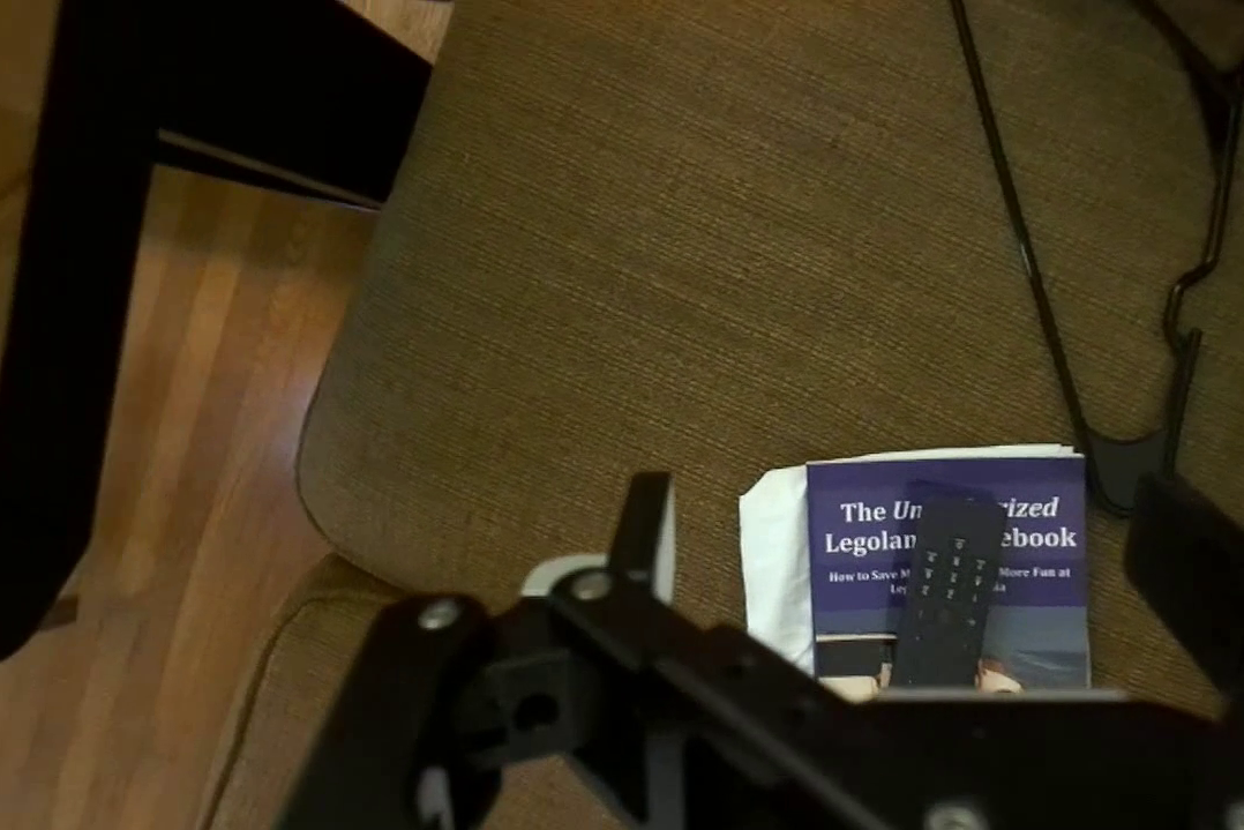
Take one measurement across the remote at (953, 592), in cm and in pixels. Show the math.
True size ≈ 4.6 cm
Endpoints: (907, 584), (992, 599)
Apparent size = sqrt((992 - 907)^2 + (599 - 584)^2) = 86 px
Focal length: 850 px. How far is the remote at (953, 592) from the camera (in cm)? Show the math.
Depth = focal length * true size / apparent size = 850 * 4.6 / 86 = 45.5 cm
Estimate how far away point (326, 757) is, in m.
0.084
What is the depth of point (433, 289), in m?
0.524
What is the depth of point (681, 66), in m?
0.497
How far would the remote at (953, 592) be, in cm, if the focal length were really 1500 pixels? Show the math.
Depth = focal length * true size / apparent size = 1500 * 4.6 / 86 = 80.2 cm
